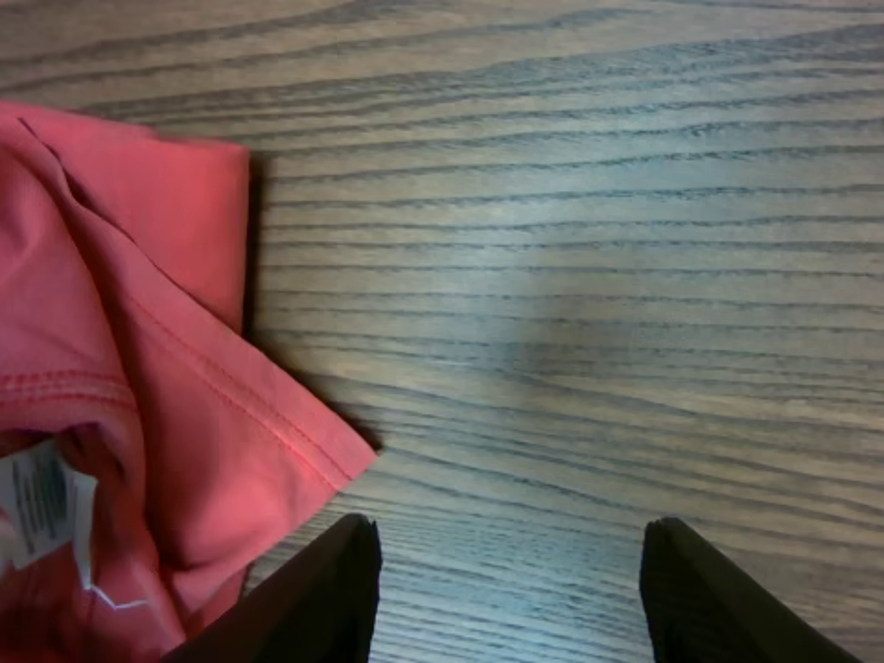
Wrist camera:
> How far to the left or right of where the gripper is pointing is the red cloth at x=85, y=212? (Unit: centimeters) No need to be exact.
Left 13 cm
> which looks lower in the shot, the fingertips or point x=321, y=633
Point x=321, y=633
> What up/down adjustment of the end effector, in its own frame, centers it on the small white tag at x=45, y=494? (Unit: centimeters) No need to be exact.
Down 4 cm
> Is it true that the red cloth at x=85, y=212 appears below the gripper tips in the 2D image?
No
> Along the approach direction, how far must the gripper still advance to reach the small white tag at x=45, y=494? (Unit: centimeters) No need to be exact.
6 cm
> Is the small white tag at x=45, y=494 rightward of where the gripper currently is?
No
